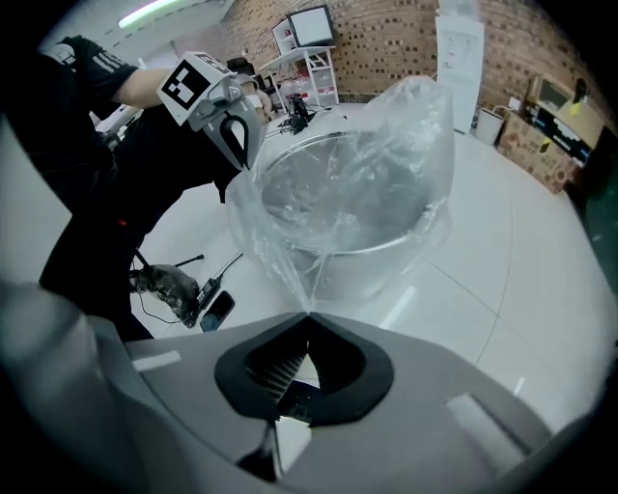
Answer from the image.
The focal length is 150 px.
Point [418, 301] to point [188, 254], how far, in mm? 965
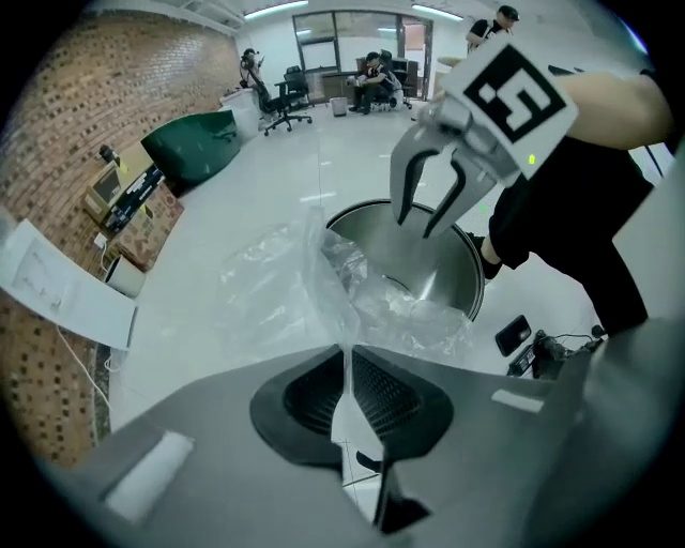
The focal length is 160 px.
Point [229, 171] to point [202, 197], how far, in mm? 369
